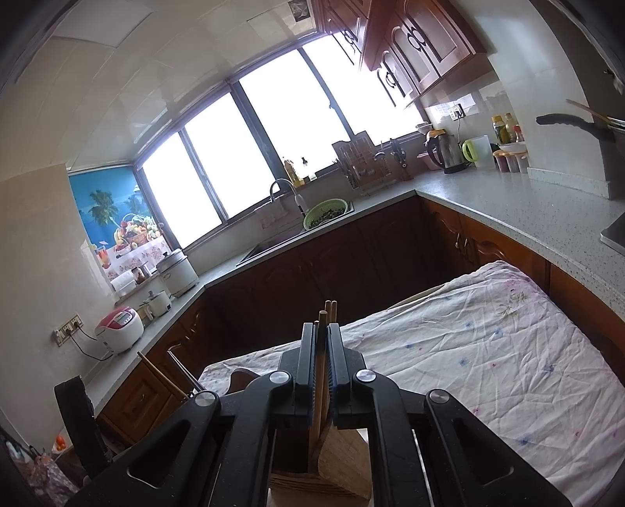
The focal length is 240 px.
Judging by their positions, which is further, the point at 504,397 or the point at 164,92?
the point at 164,92

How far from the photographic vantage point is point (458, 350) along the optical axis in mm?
296

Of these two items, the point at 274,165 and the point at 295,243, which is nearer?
the point at 295,243

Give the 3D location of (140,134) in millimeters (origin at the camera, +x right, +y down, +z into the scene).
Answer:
(-1654, -1243, 1520)

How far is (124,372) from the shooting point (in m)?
0.724

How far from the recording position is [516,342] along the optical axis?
23.9 cm

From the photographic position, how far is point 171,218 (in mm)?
2122

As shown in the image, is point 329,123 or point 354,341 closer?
point 354,341

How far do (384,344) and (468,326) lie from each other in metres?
0.148

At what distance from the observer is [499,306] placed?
1.027 feet

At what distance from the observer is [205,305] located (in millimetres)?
1432

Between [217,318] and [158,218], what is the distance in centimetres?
140.8

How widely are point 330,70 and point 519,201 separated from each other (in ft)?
6.021

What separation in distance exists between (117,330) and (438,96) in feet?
7.529

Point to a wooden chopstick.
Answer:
(320,374)

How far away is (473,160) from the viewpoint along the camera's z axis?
2.804 feet

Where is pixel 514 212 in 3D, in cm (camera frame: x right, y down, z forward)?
(48.5, -13.8, 43.6)

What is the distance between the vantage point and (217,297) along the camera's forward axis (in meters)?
1.500

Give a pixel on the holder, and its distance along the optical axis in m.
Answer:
(344, 460), 0.154 m
